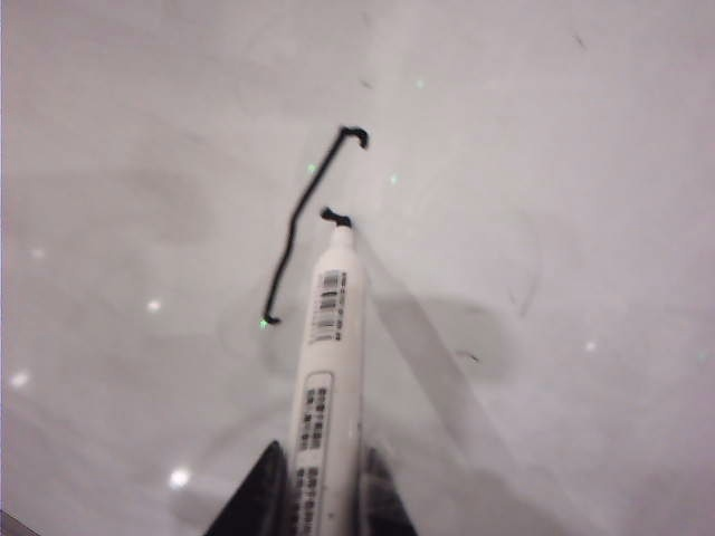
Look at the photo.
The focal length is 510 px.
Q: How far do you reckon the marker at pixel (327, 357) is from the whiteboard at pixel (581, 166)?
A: 85 mm
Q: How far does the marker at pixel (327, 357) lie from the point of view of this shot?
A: 112 mm
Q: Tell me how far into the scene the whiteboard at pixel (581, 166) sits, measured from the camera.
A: 137 mm
